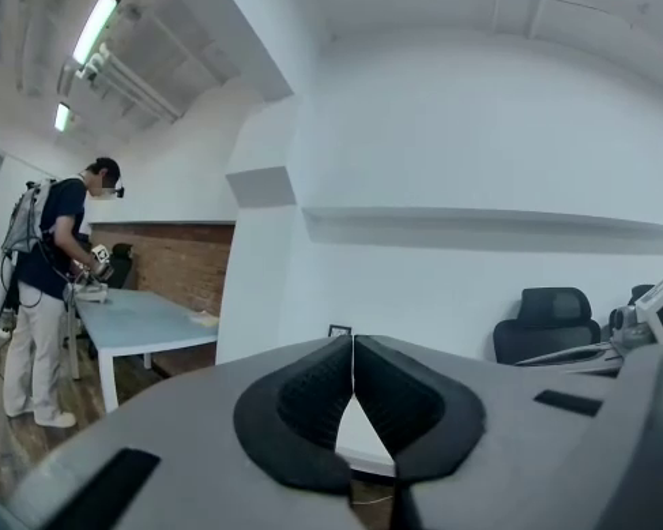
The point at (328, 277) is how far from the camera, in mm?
1045

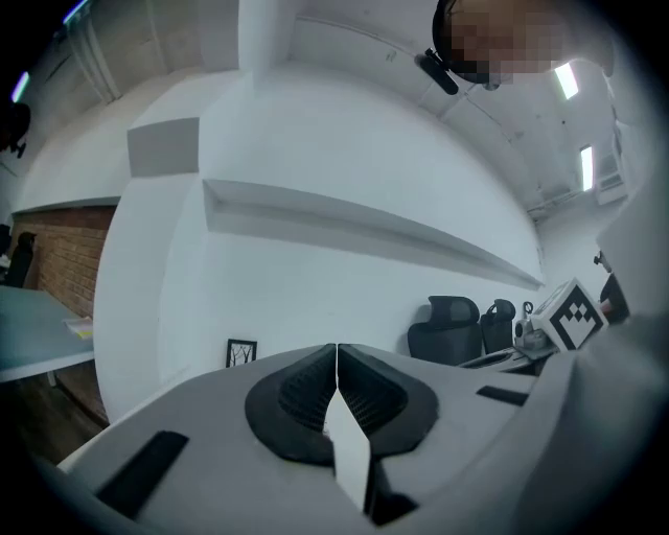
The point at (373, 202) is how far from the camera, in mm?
616

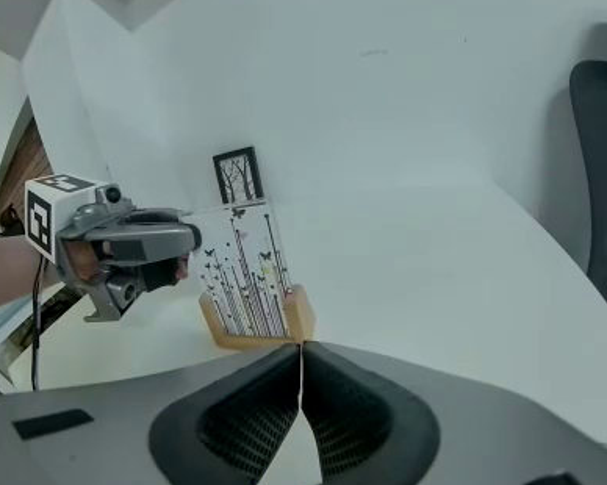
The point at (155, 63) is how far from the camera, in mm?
451

